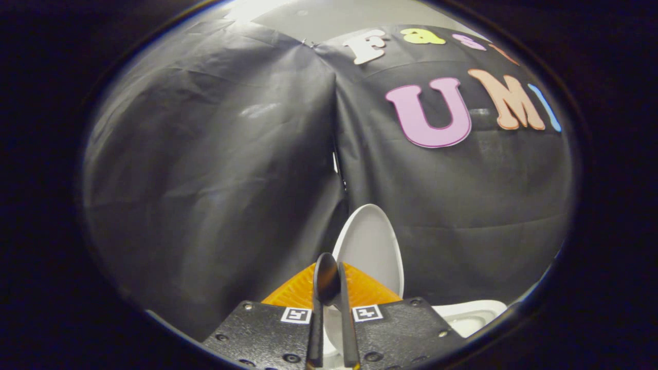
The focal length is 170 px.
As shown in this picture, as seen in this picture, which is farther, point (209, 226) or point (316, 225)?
point (316, 225)

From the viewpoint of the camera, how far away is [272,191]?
34.7 cm

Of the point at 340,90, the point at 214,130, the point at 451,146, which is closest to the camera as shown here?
the point at 214,130

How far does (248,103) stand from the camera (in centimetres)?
36.5

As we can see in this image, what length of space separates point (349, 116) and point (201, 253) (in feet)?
2.12

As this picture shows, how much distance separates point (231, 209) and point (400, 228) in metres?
0.42

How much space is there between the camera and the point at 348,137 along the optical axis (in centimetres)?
53.9

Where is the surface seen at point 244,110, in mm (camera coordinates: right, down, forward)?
(-243, -245, 355)

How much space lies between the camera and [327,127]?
523 mm

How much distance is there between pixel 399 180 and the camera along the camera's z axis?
0.44 meters

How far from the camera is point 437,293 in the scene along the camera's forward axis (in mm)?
331

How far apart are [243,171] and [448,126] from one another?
1.806ft

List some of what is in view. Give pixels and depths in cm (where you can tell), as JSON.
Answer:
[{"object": "toilet bowl", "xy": [470, 313]}, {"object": "toilet lid", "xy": [371, 247]}, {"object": "booth wall", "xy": [216, 170], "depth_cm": 28.2}]

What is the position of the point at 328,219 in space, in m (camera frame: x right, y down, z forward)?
(-0.013, 0.092, 0.426)

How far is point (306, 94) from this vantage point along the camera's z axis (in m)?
0.49

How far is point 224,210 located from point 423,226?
477 mm

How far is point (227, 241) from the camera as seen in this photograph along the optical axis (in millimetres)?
258

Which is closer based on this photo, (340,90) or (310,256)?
(310,256)
